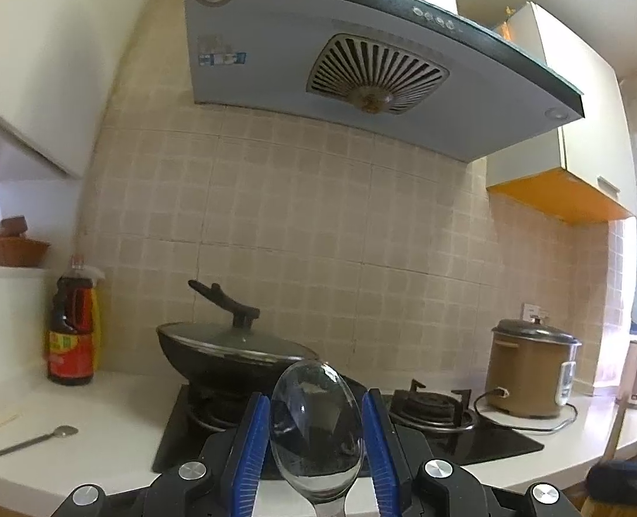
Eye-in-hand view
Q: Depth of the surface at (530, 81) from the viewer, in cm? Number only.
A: 61.1
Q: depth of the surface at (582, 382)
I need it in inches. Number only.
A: 42.4
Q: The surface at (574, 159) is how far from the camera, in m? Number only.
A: 0.830
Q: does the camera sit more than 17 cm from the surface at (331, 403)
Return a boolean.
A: False
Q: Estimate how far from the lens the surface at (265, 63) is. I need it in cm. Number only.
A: 76.7
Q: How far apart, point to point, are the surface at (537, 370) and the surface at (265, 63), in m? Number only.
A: 1.014
